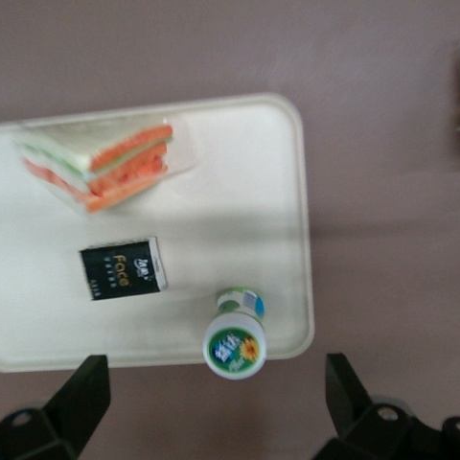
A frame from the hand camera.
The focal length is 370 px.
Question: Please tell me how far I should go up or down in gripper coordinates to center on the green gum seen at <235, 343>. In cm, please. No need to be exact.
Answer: 6 cm down.

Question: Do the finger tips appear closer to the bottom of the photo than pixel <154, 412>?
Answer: No.

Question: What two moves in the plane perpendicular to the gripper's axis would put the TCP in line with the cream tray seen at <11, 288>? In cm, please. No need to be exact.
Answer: 25 cm left, 4 cm down.

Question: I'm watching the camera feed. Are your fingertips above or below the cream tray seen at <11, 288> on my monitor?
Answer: Below.

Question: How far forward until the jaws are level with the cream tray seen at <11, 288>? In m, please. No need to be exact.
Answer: 0.24 m.

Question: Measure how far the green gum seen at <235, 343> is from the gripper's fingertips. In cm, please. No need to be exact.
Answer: 16 cm.

